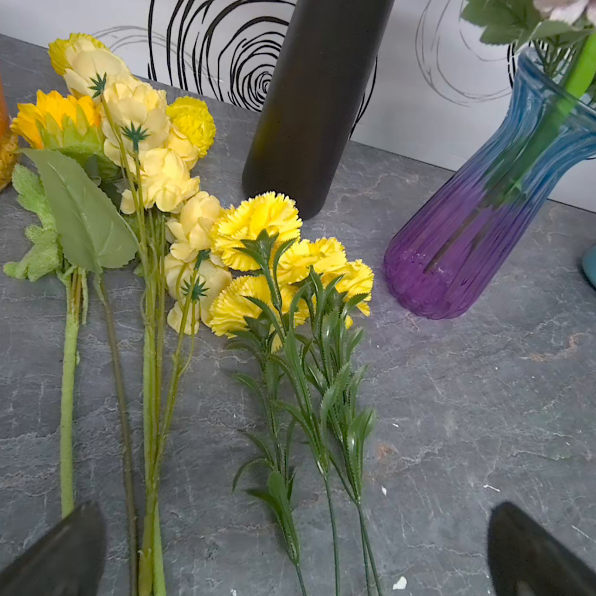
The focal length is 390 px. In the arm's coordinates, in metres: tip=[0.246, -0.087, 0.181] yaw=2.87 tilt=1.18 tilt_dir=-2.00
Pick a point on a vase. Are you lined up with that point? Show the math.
Vase: pixel (449, 251)
Where the gripper would land if lowered straight down: (192, 584)
Gap right in the picture ≈ 0.185 m
Gap up in the picture ≈ 0.236 m
Picture right, in the arm's axes = (cos(yaw), sin(yaw)) = (cos(2.87), sin(2.87)) = (-0.963, 0.268)
Picture up, in the arm's axes = (-sin(yaw), cos(yaw)) = (-0.268, -0.963)
Move = gap right · picture right + gap up · picture up = 0.185 · (-0.963, 0.268) + 0.236 · (-0.268, -0.963) = (-0.241, -0.178) m
Goal = tip + move = (0.246, -0.087) + (-0.241, -0.178) = (0.005, -0.265) m
Length of the move = √((-0.241)² + (-0.178)²) = 0.300 m
Lined up (within 0.02 m)? 0.300 ≥ 0.02, so no
